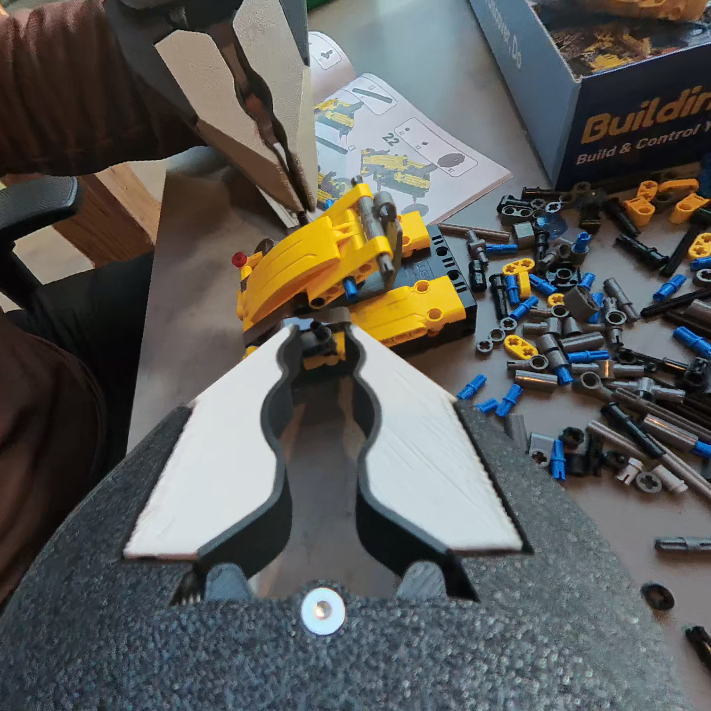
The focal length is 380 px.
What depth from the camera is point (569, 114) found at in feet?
0.626

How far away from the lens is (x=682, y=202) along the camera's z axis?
196 mm

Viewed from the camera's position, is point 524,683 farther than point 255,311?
No

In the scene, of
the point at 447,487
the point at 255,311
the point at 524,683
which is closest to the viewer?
the point at 524,683

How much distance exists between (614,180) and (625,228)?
0.037 metres

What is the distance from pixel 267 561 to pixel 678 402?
0.164 m

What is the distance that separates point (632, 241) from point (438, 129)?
0.150 meters

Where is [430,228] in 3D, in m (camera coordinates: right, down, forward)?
(0.037, -0.065, 0.201)

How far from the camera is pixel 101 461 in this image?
333 millimetres

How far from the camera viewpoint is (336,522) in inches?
6.34

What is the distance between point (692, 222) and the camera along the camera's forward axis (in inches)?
7.77

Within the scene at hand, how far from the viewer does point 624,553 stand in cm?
13.8

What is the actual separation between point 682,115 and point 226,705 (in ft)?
0.881

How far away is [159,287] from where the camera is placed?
26.4 centimetres

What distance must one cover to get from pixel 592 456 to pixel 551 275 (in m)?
0.090

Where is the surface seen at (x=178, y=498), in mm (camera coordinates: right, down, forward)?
(-34, 27, 68)

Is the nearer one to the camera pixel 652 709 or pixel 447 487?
pixel 652 709

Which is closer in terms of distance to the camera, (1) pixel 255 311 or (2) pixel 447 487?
(2) pixel 447 487

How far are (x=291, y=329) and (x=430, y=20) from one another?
1.243 feet

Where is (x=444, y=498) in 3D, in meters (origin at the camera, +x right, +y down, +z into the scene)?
(0.016, 0.027, 0.073)

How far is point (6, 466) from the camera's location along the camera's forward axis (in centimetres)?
25.3

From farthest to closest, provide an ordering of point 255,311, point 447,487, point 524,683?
point 255,311 → point 447,487 → point 524,683

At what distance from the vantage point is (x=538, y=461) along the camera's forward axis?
15.6cm
